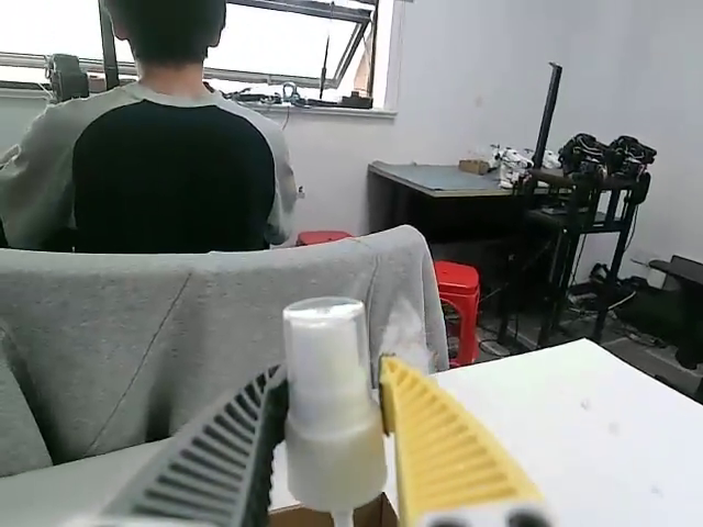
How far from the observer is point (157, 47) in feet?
2.34

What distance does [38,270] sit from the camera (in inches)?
17.36

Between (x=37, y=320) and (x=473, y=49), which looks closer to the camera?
(x=37, y=320)

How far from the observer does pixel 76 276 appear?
0.45m

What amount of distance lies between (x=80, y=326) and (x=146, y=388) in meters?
0.09

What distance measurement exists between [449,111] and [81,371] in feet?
7.55

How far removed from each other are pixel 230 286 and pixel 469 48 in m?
2.29

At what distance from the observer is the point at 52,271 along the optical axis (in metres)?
0.44

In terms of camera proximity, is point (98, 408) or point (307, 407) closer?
point (307, 407)

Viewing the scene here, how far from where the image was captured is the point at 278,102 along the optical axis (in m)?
2.19

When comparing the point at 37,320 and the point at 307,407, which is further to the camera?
the point at 37,320

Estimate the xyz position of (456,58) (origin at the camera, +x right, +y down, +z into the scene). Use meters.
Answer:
(0.495, -0.996, 2.399)

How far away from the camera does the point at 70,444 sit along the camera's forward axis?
0.50 m

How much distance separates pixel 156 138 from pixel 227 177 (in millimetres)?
114

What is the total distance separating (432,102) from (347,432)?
249.0cm

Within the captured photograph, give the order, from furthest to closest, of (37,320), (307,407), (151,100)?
(151,100) > (37,320) > (307,407)

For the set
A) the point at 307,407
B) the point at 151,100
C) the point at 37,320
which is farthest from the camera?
the point at 151,100

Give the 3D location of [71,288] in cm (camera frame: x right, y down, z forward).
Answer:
(-25.5, 2.1, 45.1)

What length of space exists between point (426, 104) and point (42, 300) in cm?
222.7

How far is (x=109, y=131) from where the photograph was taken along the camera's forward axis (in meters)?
0.71

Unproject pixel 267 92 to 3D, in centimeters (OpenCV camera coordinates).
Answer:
(-37.8, -75.6, 217.7)

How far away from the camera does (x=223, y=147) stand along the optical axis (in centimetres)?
76.7

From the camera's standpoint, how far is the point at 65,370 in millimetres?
479
